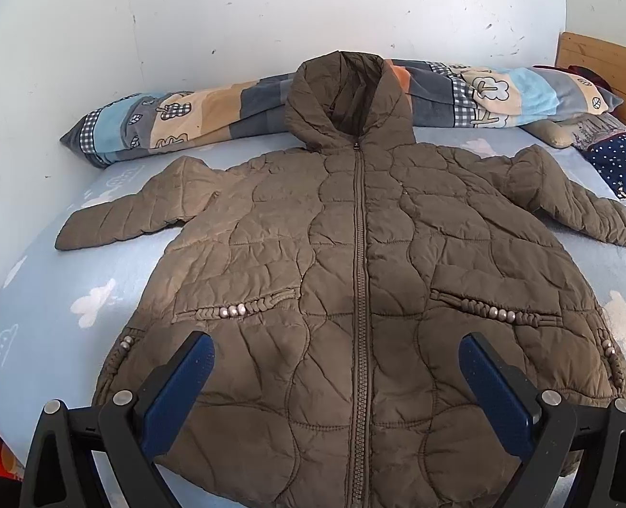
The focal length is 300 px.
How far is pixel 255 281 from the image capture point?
0.941 ft

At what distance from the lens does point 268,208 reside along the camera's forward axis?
0.387 metres

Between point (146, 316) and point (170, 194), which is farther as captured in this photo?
point (170, 194)

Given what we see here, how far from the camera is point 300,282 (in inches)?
11.08

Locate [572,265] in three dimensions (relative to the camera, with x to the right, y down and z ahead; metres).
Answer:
(0.296, 0.015, 0.243)

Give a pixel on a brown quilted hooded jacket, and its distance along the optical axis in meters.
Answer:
(357, 283), 0.273 meters

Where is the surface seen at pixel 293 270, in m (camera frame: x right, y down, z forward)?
(-0.019, 0.016, 0.294)

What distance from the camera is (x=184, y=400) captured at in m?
0.082

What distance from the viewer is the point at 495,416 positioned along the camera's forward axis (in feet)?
0.226

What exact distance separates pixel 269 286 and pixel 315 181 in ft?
0.735

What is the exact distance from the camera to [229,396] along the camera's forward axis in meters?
0.199

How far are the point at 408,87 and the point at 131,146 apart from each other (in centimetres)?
79.7

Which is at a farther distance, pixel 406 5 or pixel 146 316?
pixel 406 5

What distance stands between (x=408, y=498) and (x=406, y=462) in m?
0.026

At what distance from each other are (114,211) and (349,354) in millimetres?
540

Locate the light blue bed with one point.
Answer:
(51, 293)

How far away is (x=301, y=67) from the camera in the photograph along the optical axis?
0.566 meters

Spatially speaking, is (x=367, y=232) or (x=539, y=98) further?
(x=539, y=98)

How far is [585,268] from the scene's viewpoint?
10.35 inches
